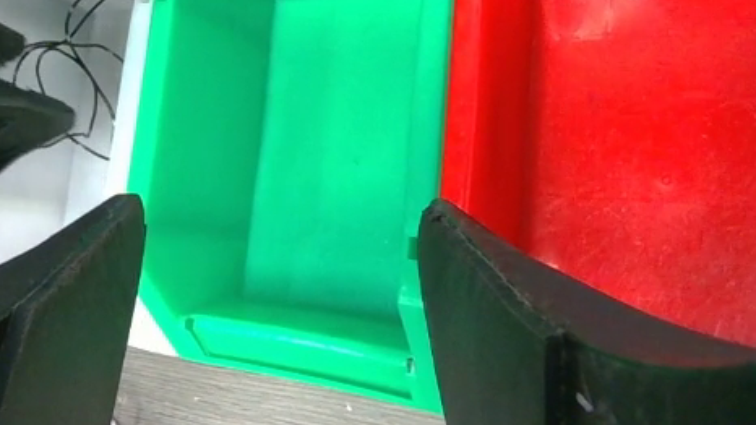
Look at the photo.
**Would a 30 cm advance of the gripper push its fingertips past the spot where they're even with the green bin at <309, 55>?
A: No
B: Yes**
B

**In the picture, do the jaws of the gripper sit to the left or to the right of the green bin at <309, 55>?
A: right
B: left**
B

